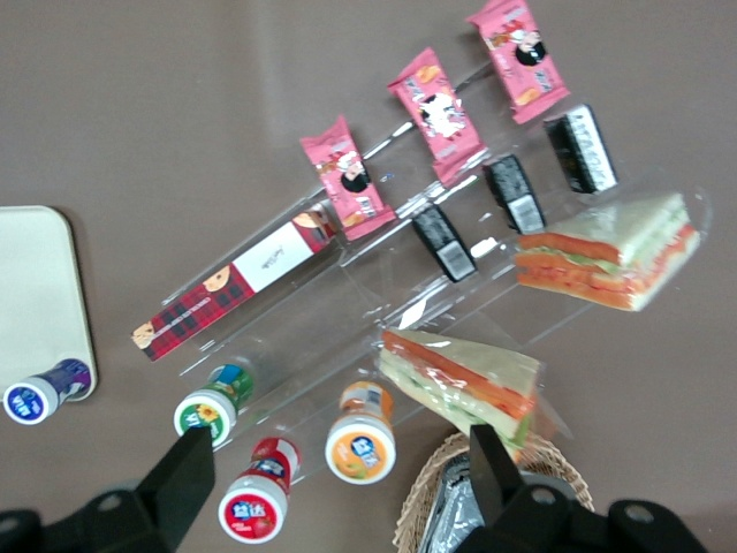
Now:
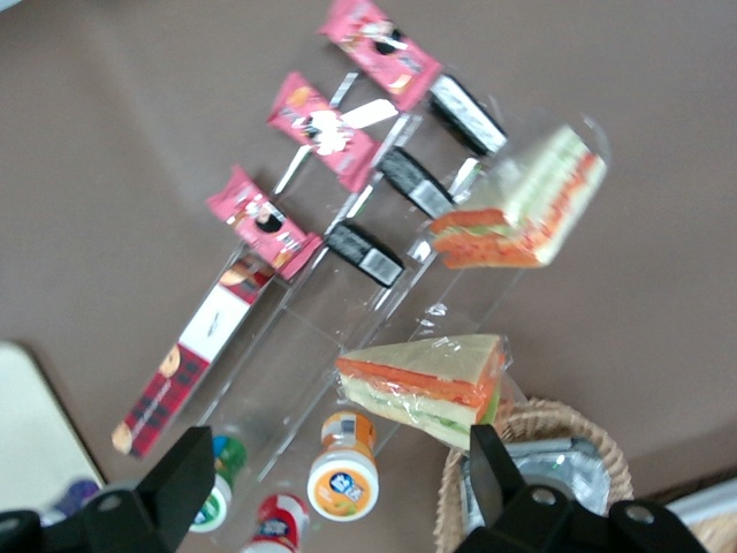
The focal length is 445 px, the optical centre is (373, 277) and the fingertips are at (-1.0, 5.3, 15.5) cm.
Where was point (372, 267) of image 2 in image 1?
[447, 258]
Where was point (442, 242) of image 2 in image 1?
[526, 257]
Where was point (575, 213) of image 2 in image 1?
[668, 274]
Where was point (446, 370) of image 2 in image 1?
[496, 376]
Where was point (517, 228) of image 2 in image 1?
[625, 270]
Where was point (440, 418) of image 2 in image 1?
[477, 418]
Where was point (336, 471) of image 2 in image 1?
[361, 435]
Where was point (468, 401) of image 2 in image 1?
[511, 411]
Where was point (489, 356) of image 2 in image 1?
[534, 377]
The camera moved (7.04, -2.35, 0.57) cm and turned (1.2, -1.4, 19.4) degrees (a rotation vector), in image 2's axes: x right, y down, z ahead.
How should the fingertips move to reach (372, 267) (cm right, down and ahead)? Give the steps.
Same point in image 1: (447, 258)
Lens distortion: small
Without the rotation = (447, 258) rotated by (-1.2, 1.4, -19.4) degrees = (449, 242)
Shift in x = 449 - 372 = 77 px
Pixels from centre = 449 - 373 = 76 px
Depth = (focal length × move right - pixels from centre × move ahead) / shift = (445 × 7.04 - 76 × 0.57) / 77 = (3132.8 - 43.32) / 77 = 3089.48 / 77 = 40.1 cm
Right of the camera = (x - centre x) × depth / focal length = (372 - 373) × 40.1 / 445 = -0.1 cm
Down from the camera = (y - centre y) × depth / focal length = (267 - 277) × 40.1 / 445 = -0.9 cm
Offset = (right, down, depth) - fingertips = (-0.1, -0.9, 40.1) - (-1.0, 5.3, 15.5) = (0.9, -6.2, 24.6) cm
Between the fingers? no
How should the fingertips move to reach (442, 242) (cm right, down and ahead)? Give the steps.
Same point in image 1: (526, 257)
Lens distortion: small
Without the rotation = (526, 257) rotated by (-1.2, 1.4, -19.4) degrees = (524, 214)
Shift in x = 524 - 442 = 82 px
Pixels from centre = 524 - 373 = 151 px
Depth = (focal length × move right - pixels from centre × move ahead) / shift = (445 × 7.04 - 151 × 0.57) / 82 = (3132.8 - 86.07) / 82 = 3046.73 / 82 = 37.2 cm
Right of the camera = (x - centre x) × depth / focal length = (442 - 373) × 37.2 / 445 = 5.8 cm
Down from the camera = (y - centre y) × depth / focal length = (242 - 277) × 37.2 / 445 = -2.9 cm
Offset = (right, down, depth) - fingertips = (5.8, -2.9, 37.2) - (-1.0, 5.3, 15.5) = (6.8, -8.2, 21.7) cm
Between the fingers? no
